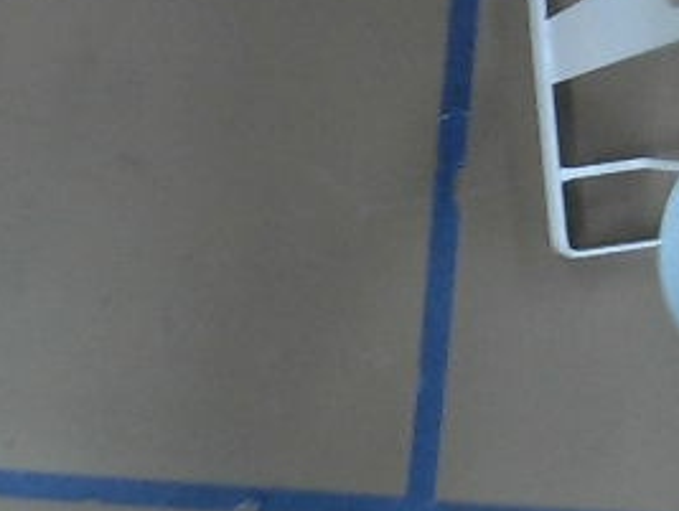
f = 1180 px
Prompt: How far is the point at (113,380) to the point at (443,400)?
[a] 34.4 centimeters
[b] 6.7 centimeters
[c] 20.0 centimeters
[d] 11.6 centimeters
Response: d

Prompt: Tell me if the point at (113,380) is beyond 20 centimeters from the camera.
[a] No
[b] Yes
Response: b

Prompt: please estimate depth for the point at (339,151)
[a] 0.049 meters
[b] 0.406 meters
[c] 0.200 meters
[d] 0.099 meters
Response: b

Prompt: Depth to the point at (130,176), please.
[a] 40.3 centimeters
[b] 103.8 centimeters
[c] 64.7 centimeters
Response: a

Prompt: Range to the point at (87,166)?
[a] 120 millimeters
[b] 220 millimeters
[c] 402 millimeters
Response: c

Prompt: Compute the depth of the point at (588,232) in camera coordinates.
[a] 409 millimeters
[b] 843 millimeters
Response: a

